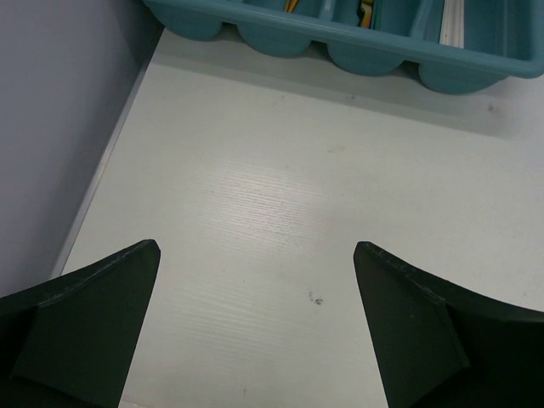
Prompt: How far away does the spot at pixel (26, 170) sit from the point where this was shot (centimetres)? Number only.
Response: 33.7

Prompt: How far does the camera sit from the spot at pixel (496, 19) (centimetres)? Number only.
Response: 44.6

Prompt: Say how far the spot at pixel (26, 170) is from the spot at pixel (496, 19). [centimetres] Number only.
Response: 60.8

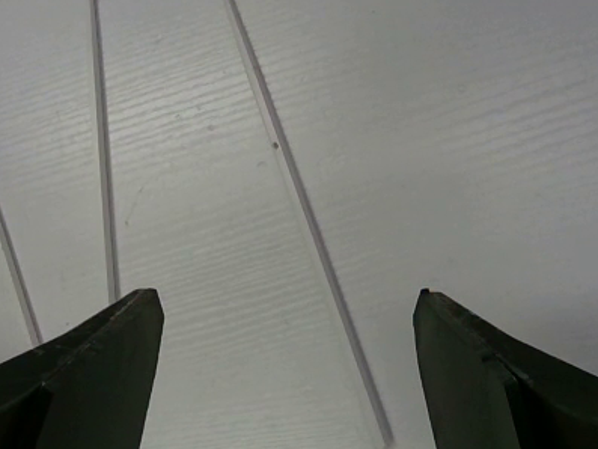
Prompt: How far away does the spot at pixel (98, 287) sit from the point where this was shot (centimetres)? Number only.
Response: 29.4

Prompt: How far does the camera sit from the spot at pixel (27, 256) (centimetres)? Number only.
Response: 30.2

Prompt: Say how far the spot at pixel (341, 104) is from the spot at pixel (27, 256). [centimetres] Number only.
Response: 17.8

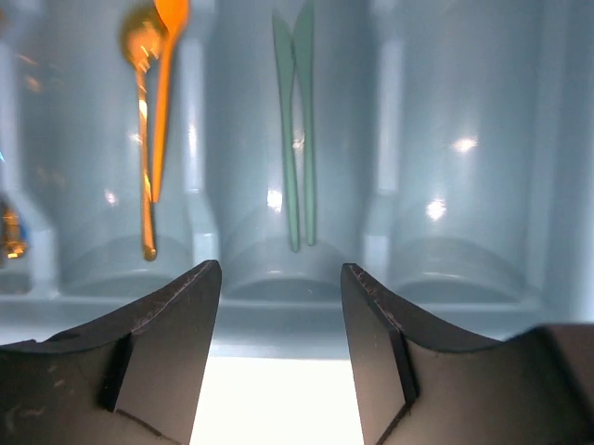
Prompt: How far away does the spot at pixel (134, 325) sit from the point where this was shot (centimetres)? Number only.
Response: 8.1

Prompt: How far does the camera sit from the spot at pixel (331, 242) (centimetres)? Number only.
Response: 29.0

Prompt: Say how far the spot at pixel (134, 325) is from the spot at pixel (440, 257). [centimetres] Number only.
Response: 26.9

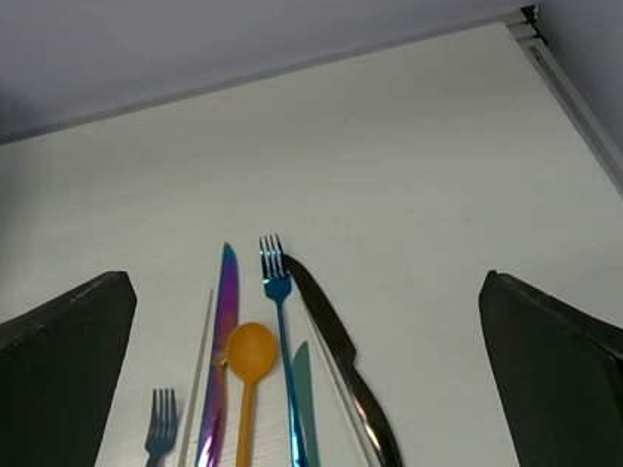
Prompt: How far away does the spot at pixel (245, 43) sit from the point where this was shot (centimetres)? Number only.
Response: 67.4

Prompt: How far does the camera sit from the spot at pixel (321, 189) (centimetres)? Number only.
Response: 56.7

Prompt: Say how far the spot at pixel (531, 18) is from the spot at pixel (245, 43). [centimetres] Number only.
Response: 34.6

